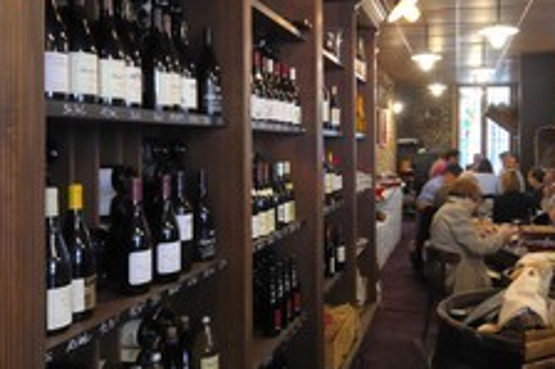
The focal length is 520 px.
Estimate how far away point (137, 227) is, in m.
1.36
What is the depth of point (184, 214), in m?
1.59
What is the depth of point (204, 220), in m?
1.74
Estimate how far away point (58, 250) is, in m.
1.09
